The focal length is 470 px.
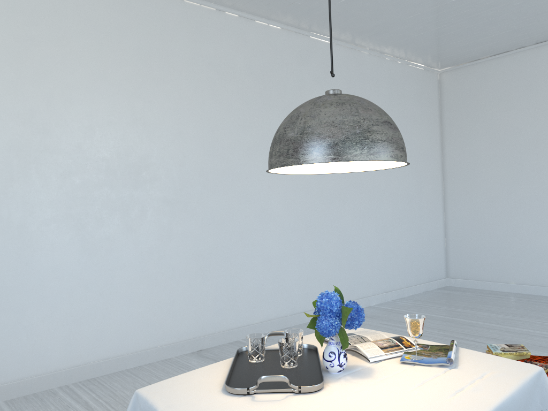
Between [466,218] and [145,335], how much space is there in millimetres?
5598

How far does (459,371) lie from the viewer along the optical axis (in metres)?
2.00

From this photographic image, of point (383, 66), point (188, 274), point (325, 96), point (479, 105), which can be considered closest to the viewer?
point (325, 96)

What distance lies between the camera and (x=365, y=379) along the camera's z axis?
77.1 inches

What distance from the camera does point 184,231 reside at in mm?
4860

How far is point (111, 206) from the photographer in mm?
4370

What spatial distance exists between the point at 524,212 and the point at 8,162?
6.78 m

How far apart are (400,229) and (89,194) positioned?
4.73 metres

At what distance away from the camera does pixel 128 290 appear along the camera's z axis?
4.46 m

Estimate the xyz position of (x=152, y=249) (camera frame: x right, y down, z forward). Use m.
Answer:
(-1.19, 0.34, 4.63)

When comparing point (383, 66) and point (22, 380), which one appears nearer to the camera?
point (22, 380)

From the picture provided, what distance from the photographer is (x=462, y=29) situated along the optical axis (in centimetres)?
620

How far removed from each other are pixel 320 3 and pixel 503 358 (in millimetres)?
4319

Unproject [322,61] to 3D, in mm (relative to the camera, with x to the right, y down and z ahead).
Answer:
(637, -2010, 6239)

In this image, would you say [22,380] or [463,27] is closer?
[22,380]

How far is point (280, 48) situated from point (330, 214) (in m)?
2.18

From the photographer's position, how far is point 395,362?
2.16m

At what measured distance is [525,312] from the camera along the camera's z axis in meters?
5.95

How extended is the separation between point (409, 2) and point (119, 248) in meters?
4.09

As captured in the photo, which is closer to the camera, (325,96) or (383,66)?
(325,96)

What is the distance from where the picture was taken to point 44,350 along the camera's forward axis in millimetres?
3975

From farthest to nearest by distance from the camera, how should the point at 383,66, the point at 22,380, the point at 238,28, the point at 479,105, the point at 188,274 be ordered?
1. the point at 479,105
2. the point at 383,66
3. the point at 238,28
4. the point at 188,274
5. the point at 22,380

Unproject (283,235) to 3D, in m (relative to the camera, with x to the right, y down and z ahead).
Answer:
(0.12, 0.26, 5.74)
